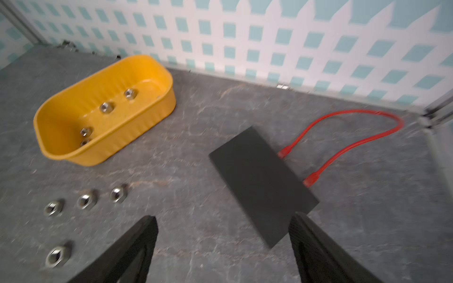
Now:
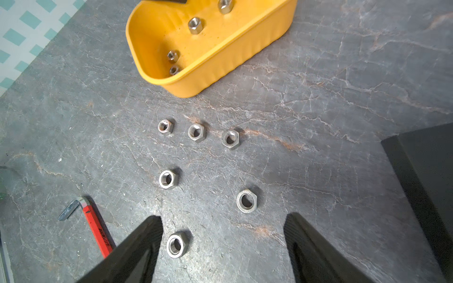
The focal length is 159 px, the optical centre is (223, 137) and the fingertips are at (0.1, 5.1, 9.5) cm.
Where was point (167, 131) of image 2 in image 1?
[54, 211]
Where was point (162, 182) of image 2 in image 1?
[51, 262]
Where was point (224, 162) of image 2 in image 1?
[114, 215]
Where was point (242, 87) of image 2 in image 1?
[125, 153]
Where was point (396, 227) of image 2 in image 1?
[225, 205]
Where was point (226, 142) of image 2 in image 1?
[114, 198]
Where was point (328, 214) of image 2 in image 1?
[190, 217]
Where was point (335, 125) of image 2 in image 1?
[186, 159]
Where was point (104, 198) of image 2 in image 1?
out of view
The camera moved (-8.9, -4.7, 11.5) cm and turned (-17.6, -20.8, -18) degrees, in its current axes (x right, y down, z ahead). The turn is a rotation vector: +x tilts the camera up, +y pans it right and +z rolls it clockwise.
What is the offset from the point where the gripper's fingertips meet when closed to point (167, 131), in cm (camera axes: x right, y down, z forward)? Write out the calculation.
Match in image 1: (54, 211)
Lens distortion: small
With the camera's turn undone = (54, 211) rotated by (17.6, 20.8, 18) degrees = (145, 115)
Shift in x = 145 - 167 = -22 px
Pixels from centre = 145 - 223 = -78 px
Depth = (focal length · move right - pixels from centre · move ahead) / shift = (159 · (-8.9) - (-78) · 11.5) / (-22) = (-1415.1 - (-897)) / (-22) = -518.1 / (-22) = 23.6 cm
Right of the camera = (x - centre x) · depth / focal length = (167 - 223) · 23.6 / 159 = -8.3 cm
Down from the camera = (y - centre y) · depth / focal length = (131 - 137) · 23.6 / 159 = -0.9 cm
From the fingertips = (right, down, depth) - fingertips = (-8.3, -0.9, 23.6) - (0.1, 5.1, 9.5) = (-8.4, -6.0, 14.1) cm
Is that point where the fingertips would close? no
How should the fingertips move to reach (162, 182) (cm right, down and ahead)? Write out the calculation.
Match in image 1: (51, 262)
Lens distortion: small, but non-square pixels can throw off triangulation
Estimated depth ≈ 22.1 cm
Right of the camera ≈ -8.4 cm
Down from the camera ≈ 5.8 cm
From the fingertips = (right, down, depth) - fingertips = (-8.4, 5.8, 22.1) - (0.1, 5.1, 9.5) = (-8.5, 0.7, 12.6) cm
Is that point where the fingertips would close? no
